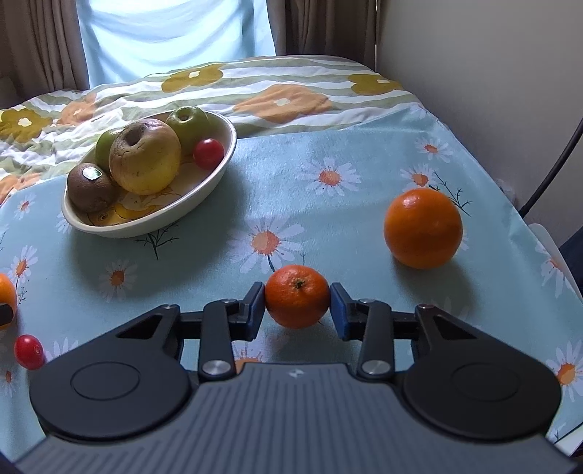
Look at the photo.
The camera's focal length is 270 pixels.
Could you estimate how far the oval cream ceramic bowl seen at (146, 228) is from the camera?
=> 18.9 centimeters
Between pixel (186, 35) and pixel (286, 228), which is nearer the lens?
=> pixel (286, 228)
Which has more distance from the camera: pixel (430, 140) or pixel (486, 30)?
=> pixel (486, 30)
Where along the depth axis is pixel (151, 285), counting from the camera?
=> 18.2 centimeters
What's the distance from my viewpoint to pixel (349, 219)?
=> 22.4 centimeters
camera to pixel (462, 22) distance pls
=> 56.5 centimeters
Estimate the distance that separates pixel (151, 285) and the oval cream ceramic bowl seen at (146, 228).
=> 4.4 centimeters
